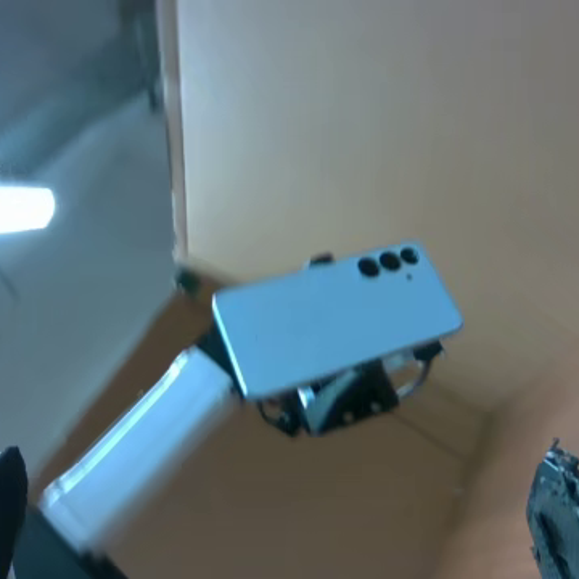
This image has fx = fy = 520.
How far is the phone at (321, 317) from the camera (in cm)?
33.4
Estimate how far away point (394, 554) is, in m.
0.951
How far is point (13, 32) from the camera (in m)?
2.279
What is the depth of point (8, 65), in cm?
232.0
